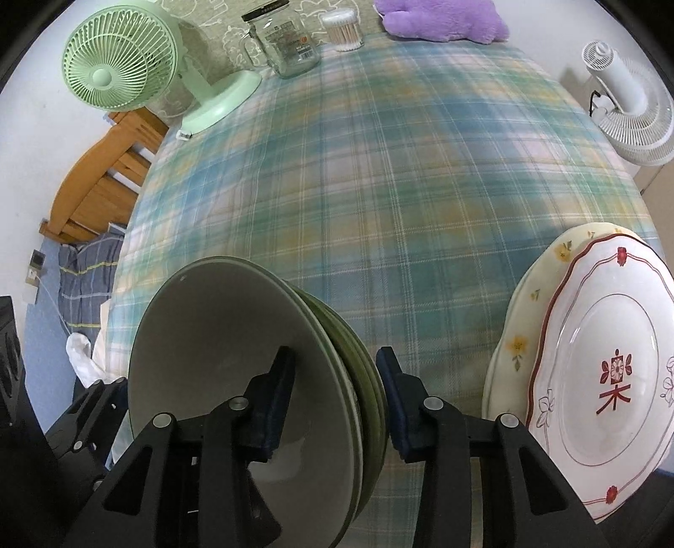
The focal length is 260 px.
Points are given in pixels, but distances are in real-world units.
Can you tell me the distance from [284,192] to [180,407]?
19.1 cm

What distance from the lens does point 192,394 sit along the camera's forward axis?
4.63 inches

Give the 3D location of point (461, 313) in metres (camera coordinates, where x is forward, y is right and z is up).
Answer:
(0.151, 0.081, -0.016)

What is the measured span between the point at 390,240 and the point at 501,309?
0.299 feet

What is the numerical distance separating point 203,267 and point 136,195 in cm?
87.1

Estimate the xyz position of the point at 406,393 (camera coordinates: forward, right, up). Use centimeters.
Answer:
(8.3, 2.5, -3.7)

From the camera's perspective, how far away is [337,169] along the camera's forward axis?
21.2cm

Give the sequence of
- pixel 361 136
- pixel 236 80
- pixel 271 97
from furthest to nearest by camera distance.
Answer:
pixel 236 80 → pixel 271 97 → pixel 361 136

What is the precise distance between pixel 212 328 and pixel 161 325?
0.088 feet

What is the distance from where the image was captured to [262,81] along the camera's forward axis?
0.328m

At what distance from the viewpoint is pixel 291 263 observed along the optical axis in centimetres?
19.8

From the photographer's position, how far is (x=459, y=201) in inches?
6.74

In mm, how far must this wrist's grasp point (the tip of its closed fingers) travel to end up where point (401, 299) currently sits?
63

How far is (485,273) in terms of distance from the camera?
0.500 feet

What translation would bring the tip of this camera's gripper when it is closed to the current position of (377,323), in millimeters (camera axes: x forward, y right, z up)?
(37, 26, 14)

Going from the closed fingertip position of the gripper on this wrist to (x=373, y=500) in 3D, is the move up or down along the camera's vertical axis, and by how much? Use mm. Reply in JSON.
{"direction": "down", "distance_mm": 107}

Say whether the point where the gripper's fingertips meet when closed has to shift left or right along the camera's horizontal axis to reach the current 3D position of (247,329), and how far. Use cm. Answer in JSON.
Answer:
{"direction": "left", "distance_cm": 4.1}

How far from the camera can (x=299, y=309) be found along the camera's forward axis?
0.066 meters

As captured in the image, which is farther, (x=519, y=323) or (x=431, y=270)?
(x=431, y=270)

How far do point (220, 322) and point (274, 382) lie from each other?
0.146ft

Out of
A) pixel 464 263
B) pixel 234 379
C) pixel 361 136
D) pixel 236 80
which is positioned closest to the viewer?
pixel 234 379

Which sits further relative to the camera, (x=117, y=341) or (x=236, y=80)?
(x=236, y=80)

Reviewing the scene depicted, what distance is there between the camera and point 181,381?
115mm

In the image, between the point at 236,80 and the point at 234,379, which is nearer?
the point at 234,379

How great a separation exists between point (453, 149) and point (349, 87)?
165 millimetres

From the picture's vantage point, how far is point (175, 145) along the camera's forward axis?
1.133 ft

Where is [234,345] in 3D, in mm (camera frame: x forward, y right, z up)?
(120, -49, -28)
